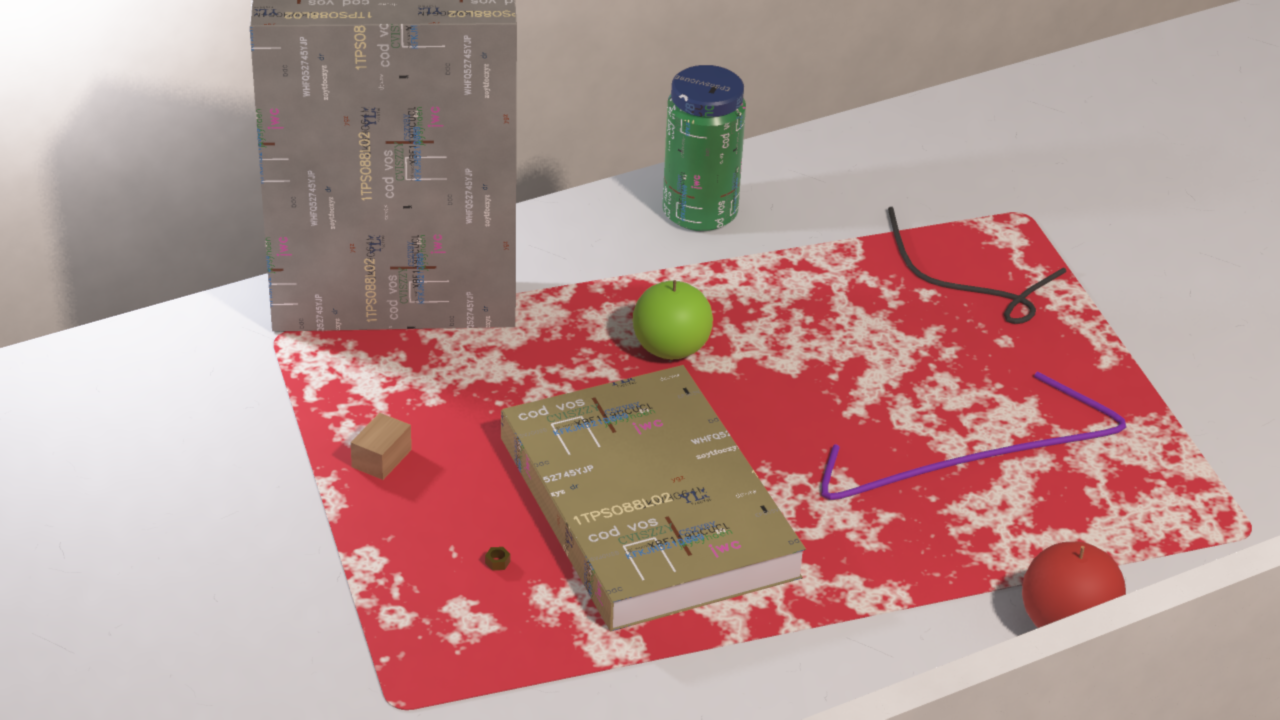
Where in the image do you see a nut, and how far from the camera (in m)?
(497,554), 1.858 m

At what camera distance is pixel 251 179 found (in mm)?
2281

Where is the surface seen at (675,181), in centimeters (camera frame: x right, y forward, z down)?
(3.0, 215.1, -15.1)

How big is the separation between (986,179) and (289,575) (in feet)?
2.501

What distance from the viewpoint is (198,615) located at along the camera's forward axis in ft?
5.928

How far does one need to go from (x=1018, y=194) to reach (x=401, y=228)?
574mm

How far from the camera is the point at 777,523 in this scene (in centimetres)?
185.5

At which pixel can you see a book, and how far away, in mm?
(650, 497), 1872 mm

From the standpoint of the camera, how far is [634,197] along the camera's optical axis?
2.213 meters

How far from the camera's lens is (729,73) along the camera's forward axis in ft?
6.980

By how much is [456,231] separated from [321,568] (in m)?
0.307

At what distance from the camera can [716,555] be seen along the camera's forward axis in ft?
5.995

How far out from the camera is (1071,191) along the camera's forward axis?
2.243m

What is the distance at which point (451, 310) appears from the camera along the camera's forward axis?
205.1 cm

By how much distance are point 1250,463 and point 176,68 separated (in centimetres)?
94.9

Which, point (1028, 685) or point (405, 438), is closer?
point (1028, 685)

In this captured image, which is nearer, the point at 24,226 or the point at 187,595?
the point at 187,595

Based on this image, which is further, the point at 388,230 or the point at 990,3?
the point at 990,3

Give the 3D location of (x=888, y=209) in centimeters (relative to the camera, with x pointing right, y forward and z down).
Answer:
(21.5, 220.4, -13.0)
